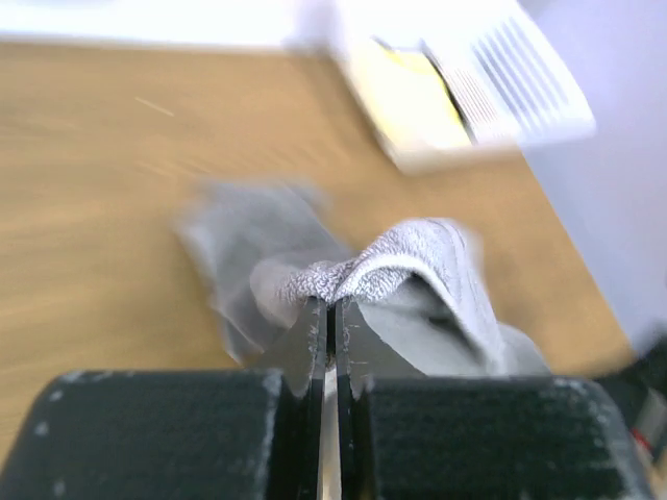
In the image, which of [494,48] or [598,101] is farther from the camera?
[494,48]

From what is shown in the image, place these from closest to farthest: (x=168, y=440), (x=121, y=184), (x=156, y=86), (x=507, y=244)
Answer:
(x=168, y=440), (x=121, y=184), (x=156, y=86), (x=507, y=244)

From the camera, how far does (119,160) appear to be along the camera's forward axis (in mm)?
413

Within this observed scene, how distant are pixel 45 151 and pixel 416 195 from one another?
417 mm

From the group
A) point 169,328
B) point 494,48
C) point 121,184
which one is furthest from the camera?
point 494,48

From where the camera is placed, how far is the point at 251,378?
1.36 inches

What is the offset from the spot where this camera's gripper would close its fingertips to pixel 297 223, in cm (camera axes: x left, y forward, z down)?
(3.9, 29.5, -4.6)

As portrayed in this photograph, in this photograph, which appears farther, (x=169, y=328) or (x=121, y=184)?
(x=121, y=184)

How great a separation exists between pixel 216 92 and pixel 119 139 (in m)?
0.13

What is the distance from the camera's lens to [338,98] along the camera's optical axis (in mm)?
569

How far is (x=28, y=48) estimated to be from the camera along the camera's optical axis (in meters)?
0.43

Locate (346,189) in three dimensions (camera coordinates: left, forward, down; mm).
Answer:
(-14, 504, -75)

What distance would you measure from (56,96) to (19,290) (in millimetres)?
212

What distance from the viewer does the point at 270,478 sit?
0.114 feet

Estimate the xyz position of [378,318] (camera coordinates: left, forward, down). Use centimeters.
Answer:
(-1.6, 15.0, 2.5)

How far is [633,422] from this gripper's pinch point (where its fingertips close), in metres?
0.27

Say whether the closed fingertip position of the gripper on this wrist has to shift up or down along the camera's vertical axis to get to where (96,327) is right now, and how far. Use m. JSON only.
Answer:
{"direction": "down", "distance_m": 0.049}

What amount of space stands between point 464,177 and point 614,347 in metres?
0.32

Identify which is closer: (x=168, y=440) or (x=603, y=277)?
(x=168, y=440)

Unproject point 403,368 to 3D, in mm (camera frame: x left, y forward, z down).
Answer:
(-14, 80, 23)

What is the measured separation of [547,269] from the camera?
1.883 feet

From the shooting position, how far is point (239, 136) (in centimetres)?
47.9

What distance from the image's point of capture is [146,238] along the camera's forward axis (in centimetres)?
39.0

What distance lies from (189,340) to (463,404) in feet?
1.21

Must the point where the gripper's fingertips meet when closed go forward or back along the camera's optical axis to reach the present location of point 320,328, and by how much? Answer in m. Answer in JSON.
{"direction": "back", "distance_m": 0.044}

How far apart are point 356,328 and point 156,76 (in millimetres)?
482

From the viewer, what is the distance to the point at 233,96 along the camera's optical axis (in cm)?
50.3
